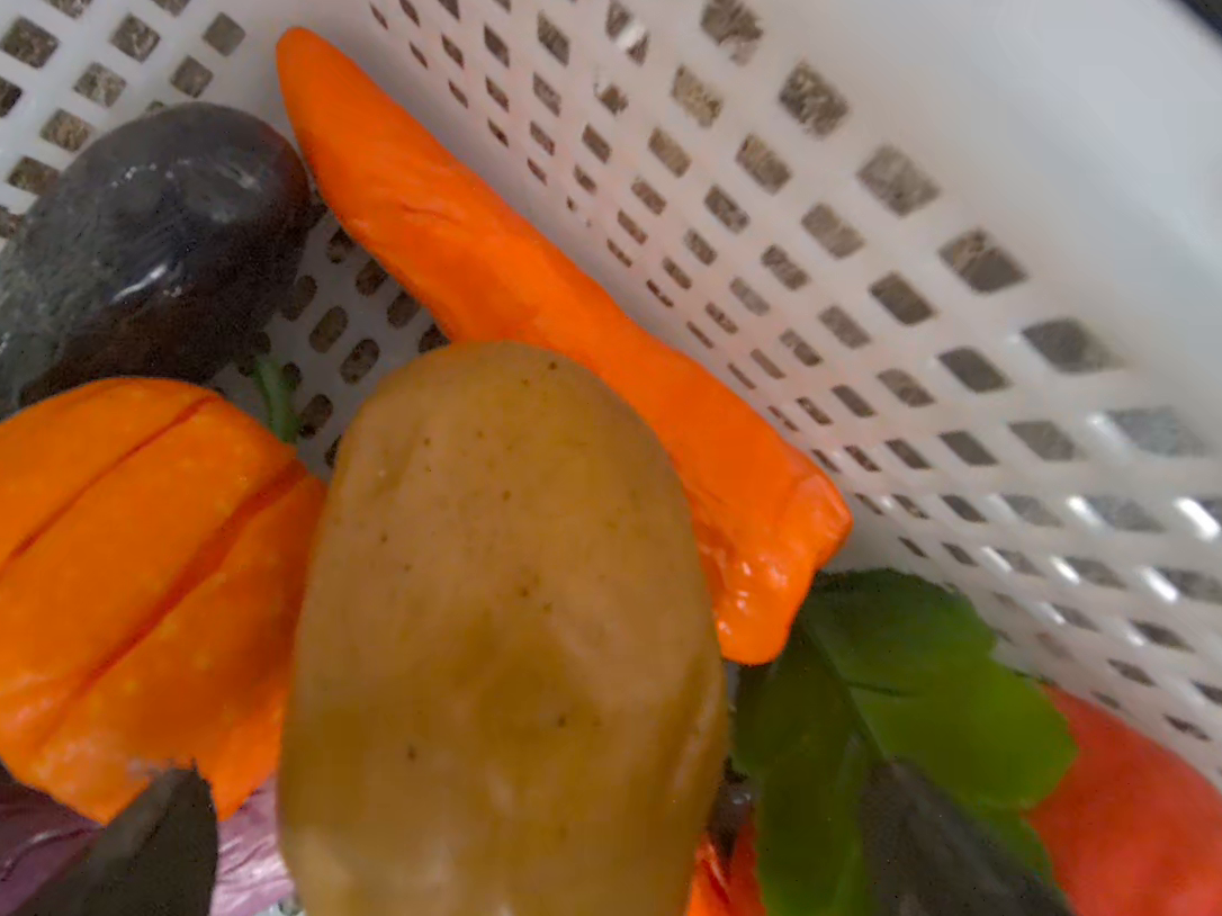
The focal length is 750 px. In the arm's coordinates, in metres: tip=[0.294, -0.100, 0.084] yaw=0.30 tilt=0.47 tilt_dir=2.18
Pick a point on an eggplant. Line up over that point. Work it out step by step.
Eggplant: pixel (145, 270)
Going straight down, the gripper lands at: (530, 804)
Gap right in the picture ≈ -0.071 m
Gap up in the picture ≈ 0.068 m
Picture right, in the arm's axes = (cos(yaw), sin(yaw)) = (cos(0.30), sin(0.30)) = (0.955, 0.296)
Picture up, in the arm's axes = (-sin(yaw), cos(yaw)) = (-0.296, 0.955)
Move = gap right × picture right + gap up × picture up = -0.071 × (0.955, 0.296) + 0.068 × (-0.296, 0.955) = (-0.088, 0.044) m
Target = tip + move = (0.294, -0.100) + (-0.088, 0.044) = (0.206, -0.056) m
Distance to move = √((-0.088)² + 0.044²) = 0.098 m
Lined up before moving (within 0.02 m)? 0.098 ≥ 0.02, so no
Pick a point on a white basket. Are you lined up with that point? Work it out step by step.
White basket: pixel (1165, 401)
Going straight down, the gripper lands at: (530, 804)
Gap right in the picture ≈ 0.059 m
Gap up in the picture ≈ 0.049 m
Picture right, in the arm's axes = (cos(yaw), sin(yaw)) = (cos(0.30), sin(0.30)) = (0.955, 0.296)
Picture up, in the arm's axes = (-sin(yaw), cos(yaw)) = (-0.296, 0.955)
Move = gap right × picture right + gap up × picture up = 0.059 × (0.955, 0.296) + 0.049 × (-0.296, 0.955) = (0.042, 0.064) m
Target = tip + move = (0.294, -0.100) + (0.042, 0.064) = (0.336, -0.036) m
Distance to move = √(0.042² + 0.064²) = 0.077 m
Lined up (within 0.02 m)? 0.077 ≥ 0.02, so no
